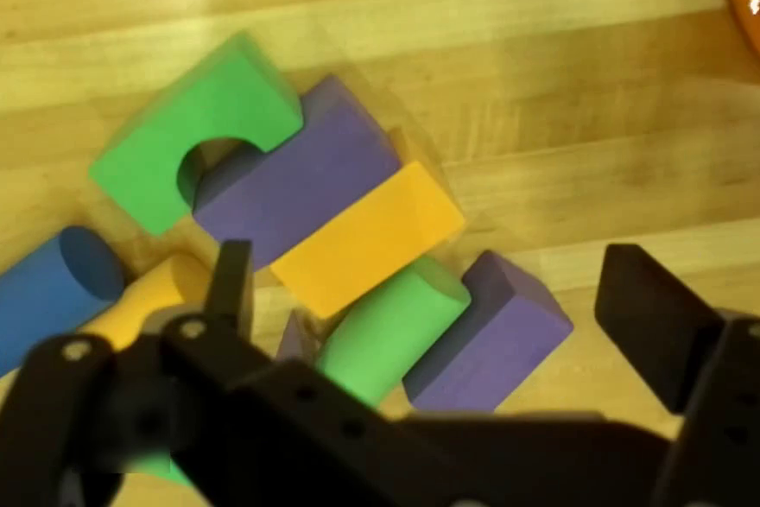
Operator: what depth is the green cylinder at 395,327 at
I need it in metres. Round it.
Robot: 0.26
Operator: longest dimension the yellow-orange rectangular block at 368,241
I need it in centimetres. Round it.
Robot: 7
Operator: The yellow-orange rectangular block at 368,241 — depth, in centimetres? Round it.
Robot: 25
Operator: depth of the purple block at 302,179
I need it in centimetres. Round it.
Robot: 24
